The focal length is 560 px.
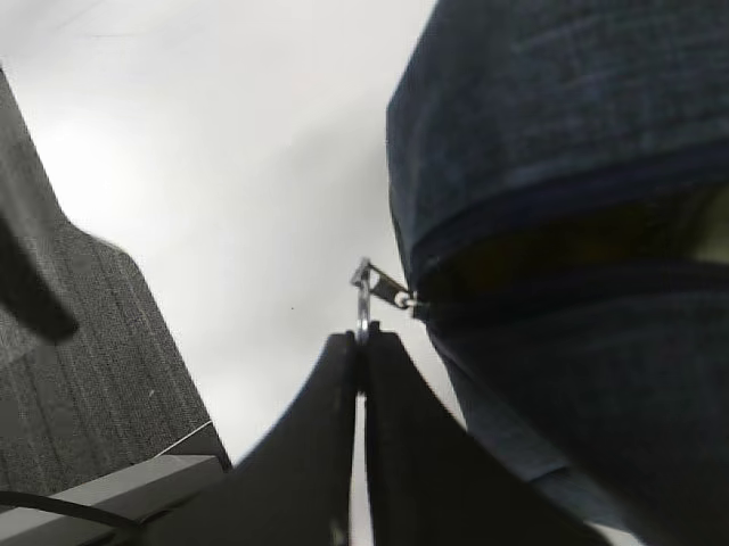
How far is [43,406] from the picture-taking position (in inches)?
47.31

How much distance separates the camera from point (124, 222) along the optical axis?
1.069ft

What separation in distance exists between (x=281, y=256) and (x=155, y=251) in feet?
0.244

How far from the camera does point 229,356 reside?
0.917ft

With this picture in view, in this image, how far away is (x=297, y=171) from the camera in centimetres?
32.0

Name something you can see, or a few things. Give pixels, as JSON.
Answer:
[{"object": "zipper", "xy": [415, 304]}]

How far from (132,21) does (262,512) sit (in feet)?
1.391

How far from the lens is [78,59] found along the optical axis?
39.7 centimetres

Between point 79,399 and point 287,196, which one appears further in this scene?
point 79,399

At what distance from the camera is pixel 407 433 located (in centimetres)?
8.0

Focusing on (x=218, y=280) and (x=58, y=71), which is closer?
(x=218, y=280)

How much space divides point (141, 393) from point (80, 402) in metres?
0.141

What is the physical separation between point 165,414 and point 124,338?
0.202 metres

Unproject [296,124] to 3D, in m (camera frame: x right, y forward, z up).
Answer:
(-0.042, 0.334, 0.076)

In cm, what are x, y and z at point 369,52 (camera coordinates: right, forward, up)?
(0.2, 34.6, 12.3)

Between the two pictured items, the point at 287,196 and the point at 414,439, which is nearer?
the point at 414,439

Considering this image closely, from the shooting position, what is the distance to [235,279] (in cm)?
29.8

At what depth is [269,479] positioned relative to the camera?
68 mm
